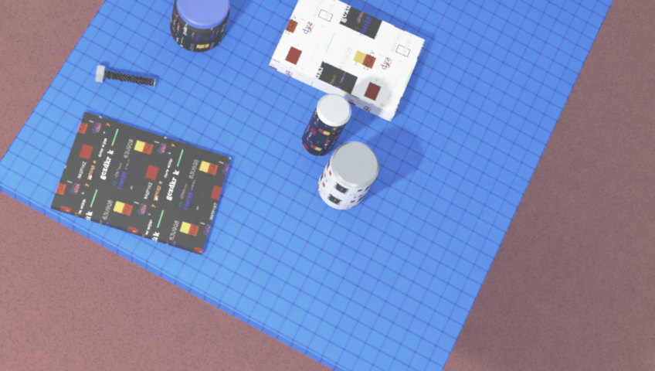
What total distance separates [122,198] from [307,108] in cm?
33.5

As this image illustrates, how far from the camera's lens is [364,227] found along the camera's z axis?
213.2 centimetres

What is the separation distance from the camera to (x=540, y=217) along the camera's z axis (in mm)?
2946

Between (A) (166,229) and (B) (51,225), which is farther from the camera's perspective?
(B) (51,225)

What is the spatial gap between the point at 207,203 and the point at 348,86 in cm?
30.1

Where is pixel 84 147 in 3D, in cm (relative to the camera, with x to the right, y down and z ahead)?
(-36.8, -5.8, 207.1)

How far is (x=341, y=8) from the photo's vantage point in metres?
2.223

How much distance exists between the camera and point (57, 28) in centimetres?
287.4

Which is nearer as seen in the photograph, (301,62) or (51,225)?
(301,62)

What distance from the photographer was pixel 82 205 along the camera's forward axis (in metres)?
2.039

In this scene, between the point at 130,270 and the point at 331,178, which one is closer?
the point at 331,178

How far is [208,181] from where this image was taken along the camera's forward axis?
209.2 cm

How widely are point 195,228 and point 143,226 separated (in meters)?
0.079

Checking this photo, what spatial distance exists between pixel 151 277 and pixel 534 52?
36.11 inches

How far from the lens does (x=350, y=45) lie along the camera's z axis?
7.228 ft

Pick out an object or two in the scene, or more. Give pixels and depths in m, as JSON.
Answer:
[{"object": "can", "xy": [348, 175], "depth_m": 2.036}, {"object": "bolt", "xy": [122, 77], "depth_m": 2.117}]

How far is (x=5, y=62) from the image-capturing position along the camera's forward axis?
282.5 cm

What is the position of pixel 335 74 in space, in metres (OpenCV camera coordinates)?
(0.013, -0.177, 2.180)
